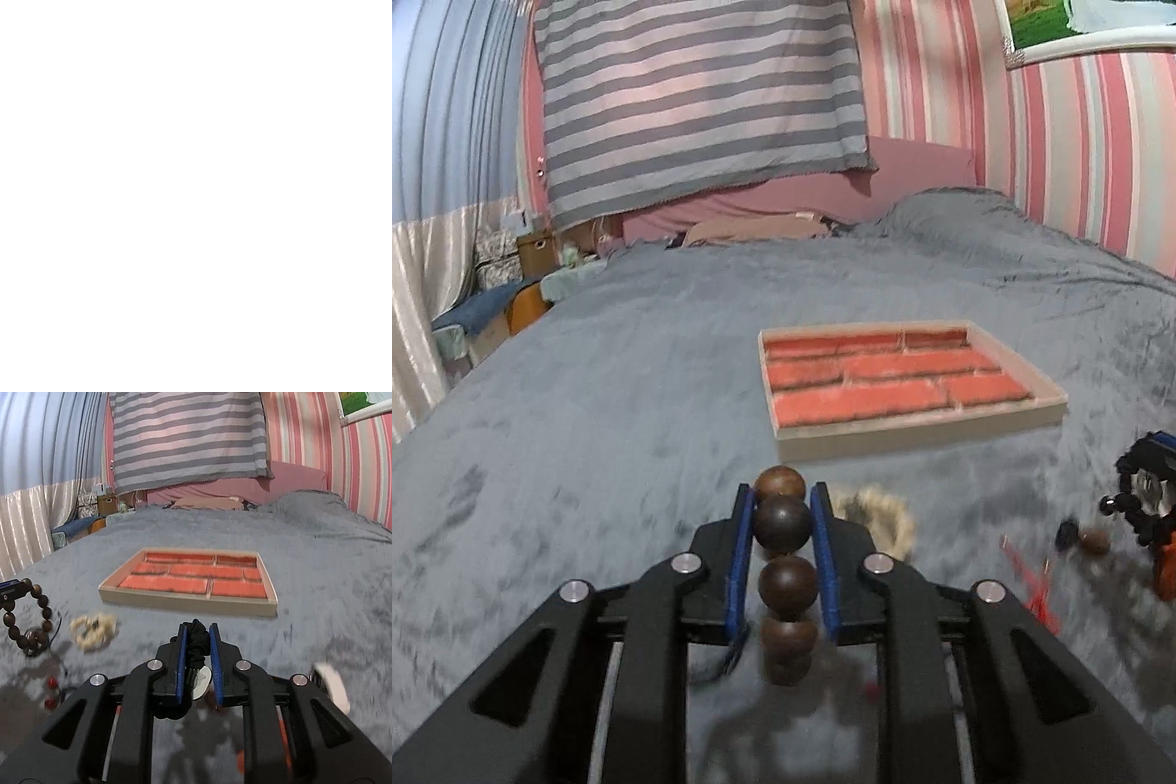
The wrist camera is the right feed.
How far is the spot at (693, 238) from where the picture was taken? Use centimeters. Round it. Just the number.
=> 159
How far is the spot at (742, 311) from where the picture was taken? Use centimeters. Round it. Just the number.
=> 71
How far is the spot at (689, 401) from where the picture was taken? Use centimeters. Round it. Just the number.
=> 43
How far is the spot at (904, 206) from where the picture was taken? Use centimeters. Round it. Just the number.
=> 158
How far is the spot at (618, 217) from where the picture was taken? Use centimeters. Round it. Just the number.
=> 172
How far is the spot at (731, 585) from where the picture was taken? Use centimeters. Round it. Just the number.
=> 7
